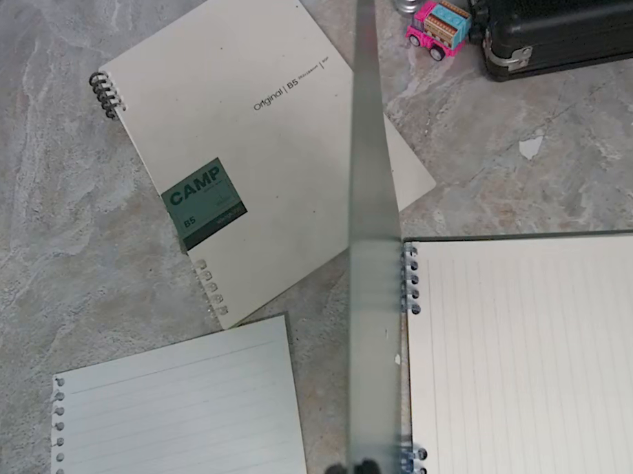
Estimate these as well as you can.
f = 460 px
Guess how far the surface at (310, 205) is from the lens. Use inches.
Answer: 14.2 in
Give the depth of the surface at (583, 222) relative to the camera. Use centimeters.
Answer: 31.8 cm
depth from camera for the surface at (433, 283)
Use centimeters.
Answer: 32.6 cm
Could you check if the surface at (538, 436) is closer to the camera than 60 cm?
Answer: Yep
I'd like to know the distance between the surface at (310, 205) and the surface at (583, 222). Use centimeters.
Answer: 20.1 cm
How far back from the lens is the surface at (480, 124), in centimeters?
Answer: 35.4 cm
